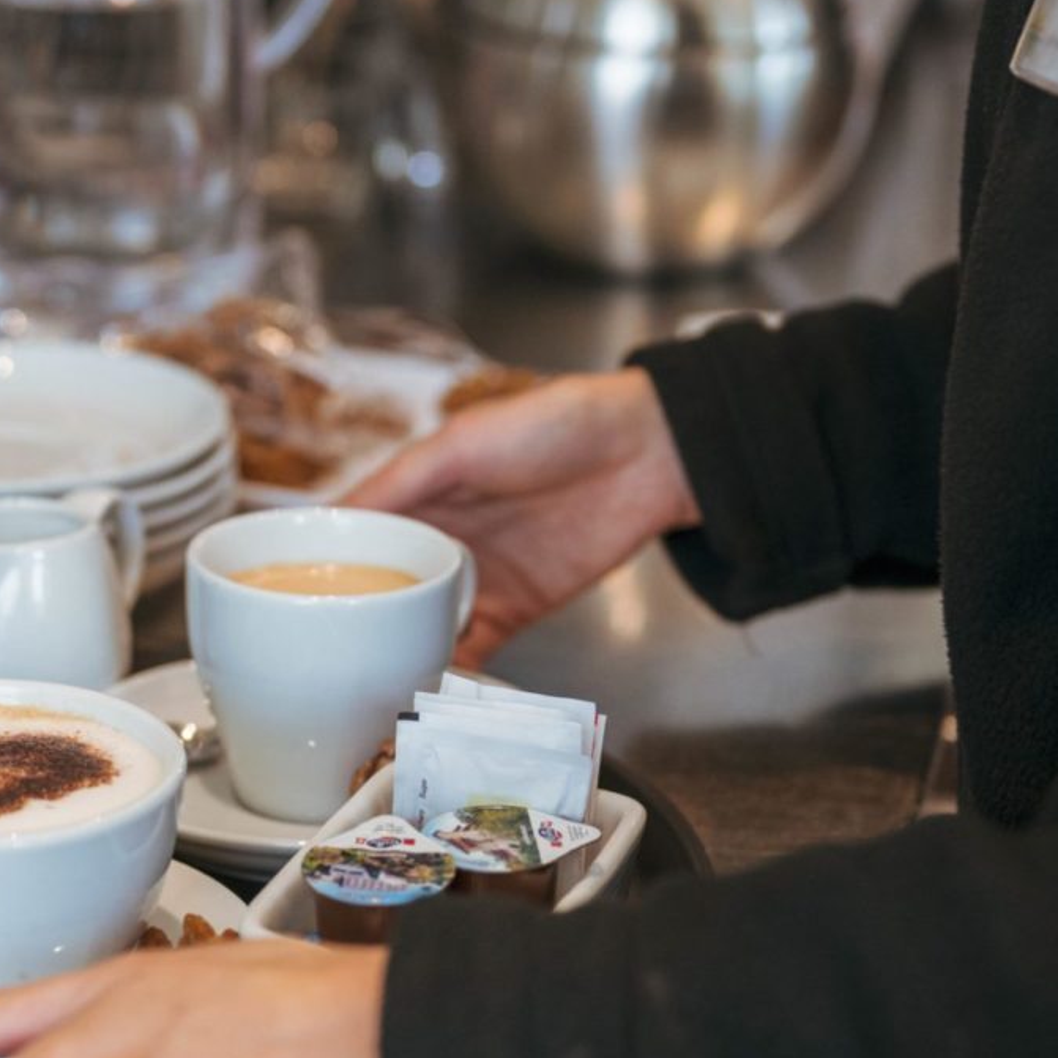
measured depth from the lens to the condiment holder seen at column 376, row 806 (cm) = 112
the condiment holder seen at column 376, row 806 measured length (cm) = 10
